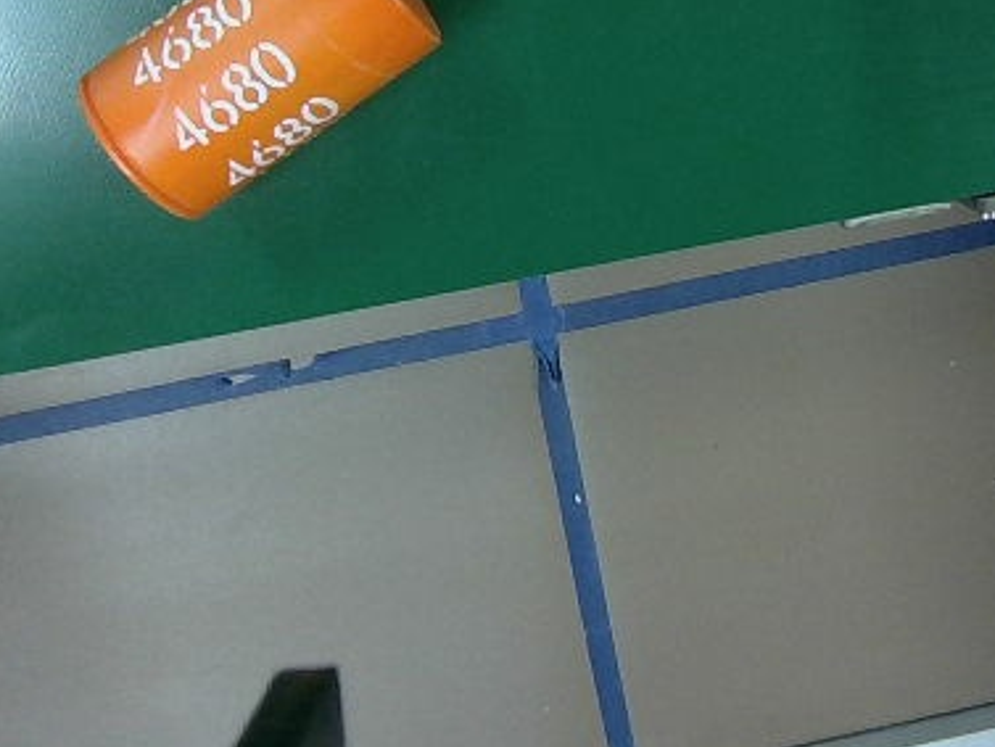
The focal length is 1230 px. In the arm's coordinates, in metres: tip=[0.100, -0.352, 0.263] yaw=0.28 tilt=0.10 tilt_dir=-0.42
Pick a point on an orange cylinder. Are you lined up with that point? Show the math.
Orange cylinder: pixel (315, 19)
Going straight down, the gripper lands at: (592, 279)
Error right in the picture ≈ -0.071 m
Error up in the picture ≈ 0.089 m
Picture right, in the arm's axes = (cos(yaw), sin(yaw)) = (cos(0.28), sin(0.28)) = (0.961, 0.276)
Picture up, in the arm's axes = (-sin(yaw), cos(yaw)) = (-0.276, 0.961)
Move = error right × picture right + error up × picture up = -0.071 × (0.961, 0.276) + 0.089 × (-0.276, 0.961) = (-0.093, 0.066) m
New position = tip + move = (0.100, -0.352) + (-0.093, 0.066) = (0.007, -0.286) m
Length of the move = √((-0.093)² + 0.066²) = 0.114 m
Lined up (within 0.02 m)? 0.114 ≥ 0.02, so no
